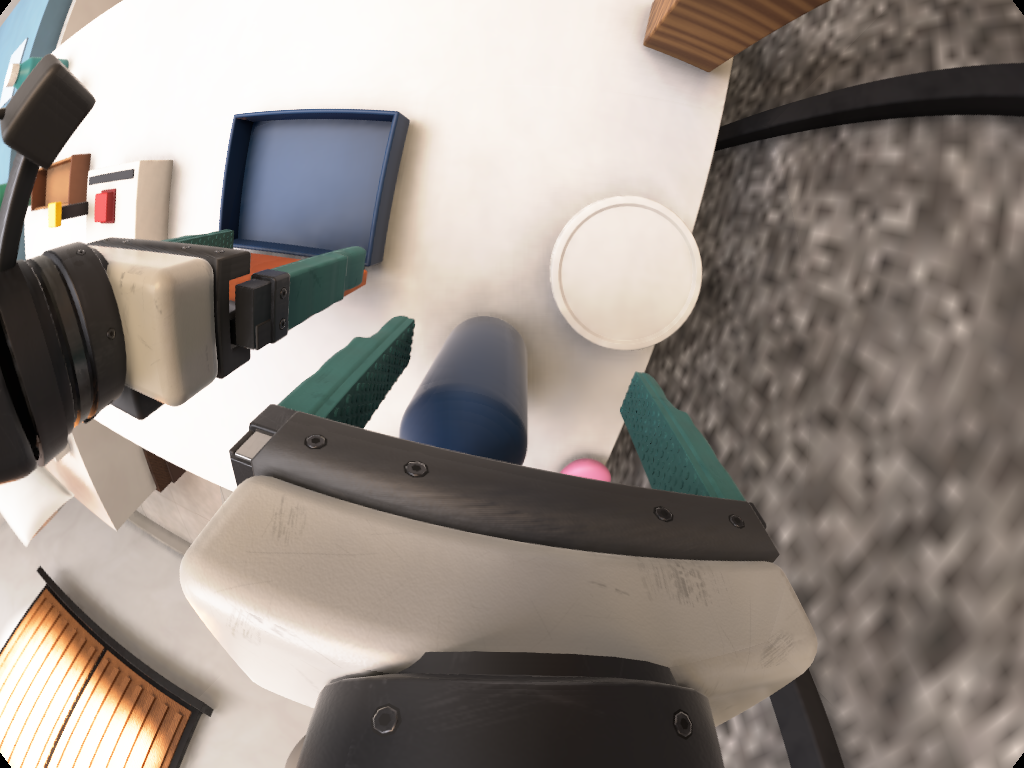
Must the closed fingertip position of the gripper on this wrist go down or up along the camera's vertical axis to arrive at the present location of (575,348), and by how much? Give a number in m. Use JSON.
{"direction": "up", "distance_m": 0.021}

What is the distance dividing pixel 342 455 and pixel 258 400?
376 mm

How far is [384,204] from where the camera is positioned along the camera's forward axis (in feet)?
0.83

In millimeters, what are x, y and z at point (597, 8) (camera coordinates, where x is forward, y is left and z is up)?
(190, -68, 297)

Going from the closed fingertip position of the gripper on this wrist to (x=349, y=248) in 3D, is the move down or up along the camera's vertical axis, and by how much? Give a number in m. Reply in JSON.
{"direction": "up", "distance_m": 0.073}

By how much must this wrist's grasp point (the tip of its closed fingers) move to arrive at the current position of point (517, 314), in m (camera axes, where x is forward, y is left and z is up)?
(0.120, 0.001, 0.048)

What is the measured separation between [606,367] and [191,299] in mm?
298

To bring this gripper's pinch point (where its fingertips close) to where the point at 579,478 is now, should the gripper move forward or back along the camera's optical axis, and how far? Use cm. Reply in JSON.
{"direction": "back", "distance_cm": 10.9}

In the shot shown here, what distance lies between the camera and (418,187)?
263mm

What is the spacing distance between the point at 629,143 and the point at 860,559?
0.31 metres

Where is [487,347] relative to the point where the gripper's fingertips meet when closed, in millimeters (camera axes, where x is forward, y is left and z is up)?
(52, 20, 14)

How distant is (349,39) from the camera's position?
0.665ft

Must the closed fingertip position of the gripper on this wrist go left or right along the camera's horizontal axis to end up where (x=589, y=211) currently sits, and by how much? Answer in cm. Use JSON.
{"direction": "right", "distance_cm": 4.3}

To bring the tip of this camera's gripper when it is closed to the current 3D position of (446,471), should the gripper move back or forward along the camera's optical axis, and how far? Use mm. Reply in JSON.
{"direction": "back", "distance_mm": 116}

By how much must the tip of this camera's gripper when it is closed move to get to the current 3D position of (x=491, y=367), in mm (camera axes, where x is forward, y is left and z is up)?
(27, 17, 1)

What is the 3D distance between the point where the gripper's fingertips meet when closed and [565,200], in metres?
0.16

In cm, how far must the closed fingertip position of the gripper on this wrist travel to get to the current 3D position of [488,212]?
15.2

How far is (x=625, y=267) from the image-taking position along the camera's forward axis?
230 millimetres

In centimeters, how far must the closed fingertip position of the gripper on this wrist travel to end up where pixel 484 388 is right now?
2.2

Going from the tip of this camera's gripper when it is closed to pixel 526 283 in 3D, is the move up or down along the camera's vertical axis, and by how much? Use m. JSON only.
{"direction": "up", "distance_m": 0.071}
